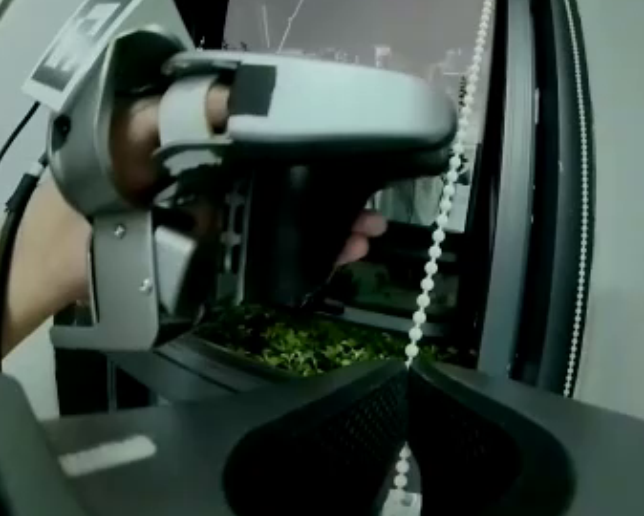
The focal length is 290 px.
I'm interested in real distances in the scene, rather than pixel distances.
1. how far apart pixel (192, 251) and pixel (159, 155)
3.7cm
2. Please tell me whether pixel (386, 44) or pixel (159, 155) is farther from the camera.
pixel (386, 44)
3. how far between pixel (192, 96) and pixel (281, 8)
63.5cm
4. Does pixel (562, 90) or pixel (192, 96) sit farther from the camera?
pixel (562, 90)
